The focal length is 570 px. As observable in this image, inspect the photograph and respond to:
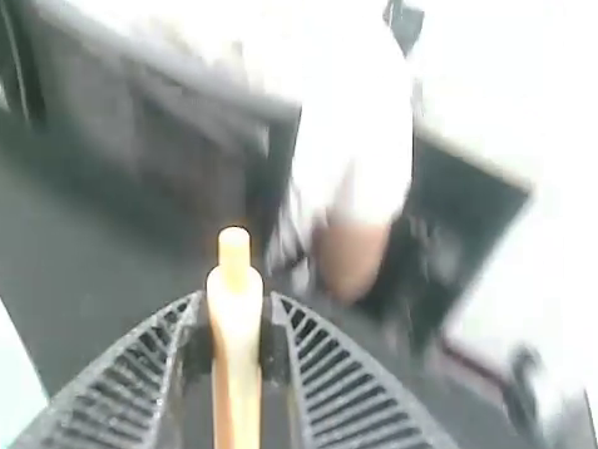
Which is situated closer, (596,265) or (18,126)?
(18,126)

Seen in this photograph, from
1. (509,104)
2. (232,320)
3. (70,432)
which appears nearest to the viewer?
(70,432)

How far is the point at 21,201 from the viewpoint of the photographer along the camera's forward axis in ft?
1.73

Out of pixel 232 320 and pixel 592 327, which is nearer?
pixel 232 320

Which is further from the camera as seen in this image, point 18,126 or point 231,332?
point 18,126

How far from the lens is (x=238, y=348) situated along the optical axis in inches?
5.09

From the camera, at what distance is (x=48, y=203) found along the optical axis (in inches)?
21.20

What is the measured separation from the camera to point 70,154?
0.62 metres

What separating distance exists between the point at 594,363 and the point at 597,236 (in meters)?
0.30

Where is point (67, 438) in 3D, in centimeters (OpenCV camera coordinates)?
(-3.4, 3.2, 8.4)

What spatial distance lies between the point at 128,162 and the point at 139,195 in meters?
0.09

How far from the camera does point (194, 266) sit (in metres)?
0.54

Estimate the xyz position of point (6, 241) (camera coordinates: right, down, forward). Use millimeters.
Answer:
(-249, 14, 478)

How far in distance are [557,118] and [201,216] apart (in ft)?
2.96

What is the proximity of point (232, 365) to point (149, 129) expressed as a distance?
562 millimetres

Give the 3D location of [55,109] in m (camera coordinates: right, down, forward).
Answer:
(-0.306, -0.144, 0.702)

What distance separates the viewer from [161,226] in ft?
1.88

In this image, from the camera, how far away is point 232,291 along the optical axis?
0.13 metres

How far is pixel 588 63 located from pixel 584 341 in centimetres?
64.6

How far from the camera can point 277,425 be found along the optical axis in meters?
0.42

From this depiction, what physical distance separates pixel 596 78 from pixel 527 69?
0.419ft

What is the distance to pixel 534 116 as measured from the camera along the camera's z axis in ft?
4.03

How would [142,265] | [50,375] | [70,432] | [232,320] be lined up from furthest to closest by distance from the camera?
[142,265] > [50,375] > [232,320] > [70,432]
